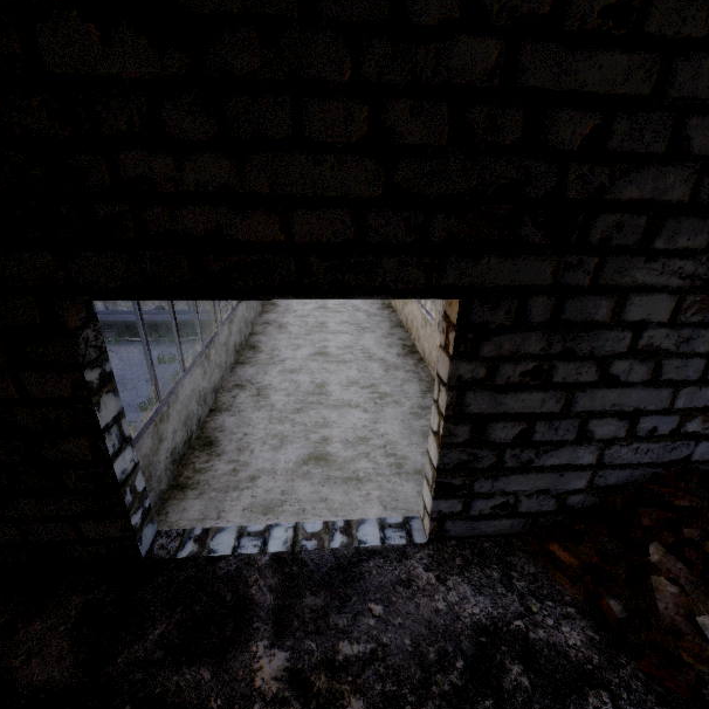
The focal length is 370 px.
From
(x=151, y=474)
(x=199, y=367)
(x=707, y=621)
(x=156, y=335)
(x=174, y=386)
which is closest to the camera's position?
(x=707, y=621)

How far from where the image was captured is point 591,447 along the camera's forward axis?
9.77 feet

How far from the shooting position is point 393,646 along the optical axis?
2.52 metres

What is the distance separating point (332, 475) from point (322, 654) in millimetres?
1733

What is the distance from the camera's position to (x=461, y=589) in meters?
2.89

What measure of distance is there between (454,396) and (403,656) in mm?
1779

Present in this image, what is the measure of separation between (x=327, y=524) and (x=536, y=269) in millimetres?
2768

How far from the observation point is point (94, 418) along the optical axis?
256 cm

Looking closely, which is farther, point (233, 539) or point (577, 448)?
point (233, 539)

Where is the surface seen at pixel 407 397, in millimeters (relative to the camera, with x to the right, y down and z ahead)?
(809, 654, 5641)

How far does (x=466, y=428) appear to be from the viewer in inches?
111

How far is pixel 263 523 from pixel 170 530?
0.82m

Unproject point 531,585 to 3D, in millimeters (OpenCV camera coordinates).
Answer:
(1409, 1839, 2913)

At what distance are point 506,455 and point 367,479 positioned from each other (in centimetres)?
160

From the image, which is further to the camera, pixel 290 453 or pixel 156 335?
pixel 156 335

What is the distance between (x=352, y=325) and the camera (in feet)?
28.2

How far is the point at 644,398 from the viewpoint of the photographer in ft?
9.25

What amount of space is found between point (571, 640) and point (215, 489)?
10.8ft

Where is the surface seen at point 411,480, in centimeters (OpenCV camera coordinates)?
(61, 136, 401)

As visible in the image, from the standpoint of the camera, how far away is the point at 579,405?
2.80 metres

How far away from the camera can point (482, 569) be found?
120 inches

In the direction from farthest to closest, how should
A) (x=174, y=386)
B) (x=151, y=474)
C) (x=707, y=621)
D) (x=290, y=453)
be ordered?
(x=290, y=453) → (x=174, y=386) → (x=151, y=474) → (x=707, y=621)

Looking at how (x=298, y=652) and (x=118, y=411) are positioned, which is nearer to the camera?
(x=298, y=652)
